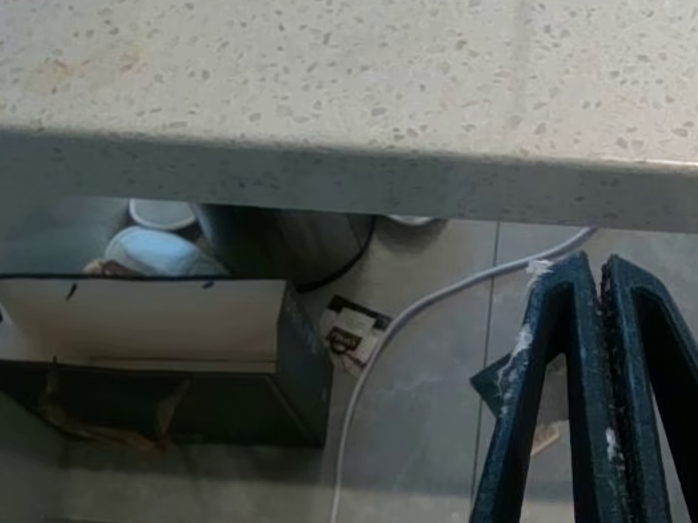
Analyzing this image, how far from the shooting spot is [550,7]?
11.48 inches

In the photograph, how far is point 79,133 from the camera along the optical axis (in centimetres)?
31.1

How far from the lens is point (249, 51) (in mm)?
307

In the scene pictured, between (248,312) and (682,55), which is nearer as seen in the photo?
(682,55)

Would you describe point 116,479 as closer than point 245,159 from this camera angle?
No

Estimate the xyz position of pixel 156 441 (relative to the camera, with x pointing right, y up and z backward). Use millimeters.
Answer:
(-198, -193, -976)

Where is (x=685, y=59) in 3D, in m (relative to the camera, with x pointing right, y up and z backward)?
(0.109, 0.066, -0.274)

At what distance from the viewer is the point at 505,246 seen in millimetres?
1143

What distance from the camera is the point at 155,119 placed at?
305mm

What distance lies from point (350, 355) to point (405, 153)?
2.752 feet

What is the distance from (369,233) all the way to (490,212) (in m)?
0.88

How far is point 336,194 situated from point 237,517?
81.3 centimetres

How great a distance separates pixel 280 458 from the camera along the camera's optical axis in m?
1.07

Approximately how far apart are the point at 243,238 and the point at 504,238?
34.5 cm

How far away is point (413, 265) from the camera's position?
45.22 inches

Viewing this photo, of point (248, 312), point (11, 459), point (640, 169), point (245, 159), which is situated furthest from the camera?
point (11, 459)

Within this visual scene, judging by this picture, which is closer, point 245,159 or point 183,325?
point 245,159

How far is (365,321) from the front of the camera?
112.1 cm

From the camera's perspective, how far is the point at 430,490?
102.7cm

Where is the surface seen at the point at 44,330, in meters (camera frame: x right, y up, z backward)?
(-0.284, -0.069, -0.907)

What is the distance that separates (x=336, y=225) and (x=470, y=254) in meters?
0.18

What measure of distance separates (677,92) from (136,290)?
68.4cm

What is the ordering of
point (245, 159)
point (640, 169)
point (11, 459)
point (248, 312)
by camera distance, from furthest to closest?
point (11, 459) > point (248, 312) > point (245, 159) > point (640, 169)
